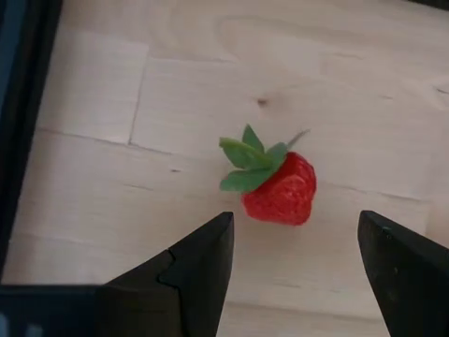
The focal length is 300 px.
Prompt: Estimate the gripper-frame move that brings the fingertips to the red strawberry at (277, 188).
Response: 4mm left, 10mm up and 8mm forward, gripper frame.

